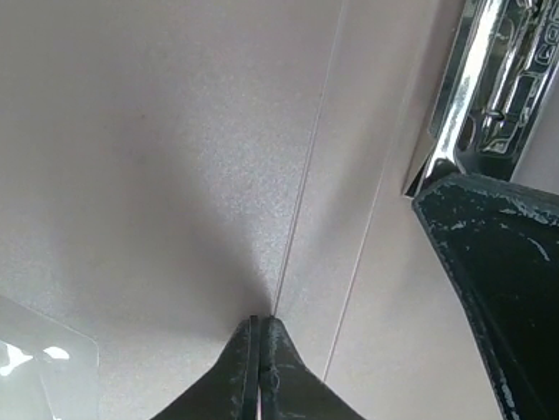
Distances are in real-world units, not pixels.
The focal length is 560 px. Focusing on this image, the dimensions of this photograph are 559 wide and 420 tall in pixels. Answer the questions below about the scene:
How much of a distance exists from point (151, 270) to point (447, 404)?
10.9 cm

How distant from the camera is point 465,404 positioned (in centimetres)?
18.4

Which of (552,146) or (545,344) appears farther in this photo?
(552,146)

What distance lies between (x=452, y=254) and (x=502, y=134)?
0.031 meters

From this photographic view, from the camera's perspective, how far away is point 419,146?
0.139 meters

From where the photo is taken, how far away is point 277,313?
0.484 ft

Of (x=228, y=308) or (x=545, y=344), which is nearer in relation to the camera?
(x=545, y=344)

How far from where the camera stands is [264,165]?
0.130 m

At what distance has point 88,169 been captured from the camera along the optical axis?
4.71 inches

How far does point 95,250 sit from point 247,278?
3.7 cm

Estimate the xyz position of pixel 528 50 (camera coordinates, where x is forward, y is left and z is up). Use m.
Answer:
(0.134, -0.056, 0.035)

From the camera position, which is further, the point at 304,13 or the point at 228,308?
the point at 228,308

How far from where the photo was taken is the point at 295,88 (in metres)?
0.125

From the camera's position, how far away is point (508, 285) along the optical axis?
12.7cm

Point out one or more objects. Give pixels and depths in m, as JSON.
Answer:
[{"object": "clip", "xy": [519, 29], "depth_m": 0.132}]

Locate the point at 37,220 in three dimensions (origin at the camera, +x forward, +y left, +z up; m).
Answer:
(0.123, 0.052, -0.002)

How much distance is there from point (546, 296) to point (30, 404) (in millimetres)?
127

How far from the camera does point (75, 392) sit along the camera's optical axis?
14.3 centimetres
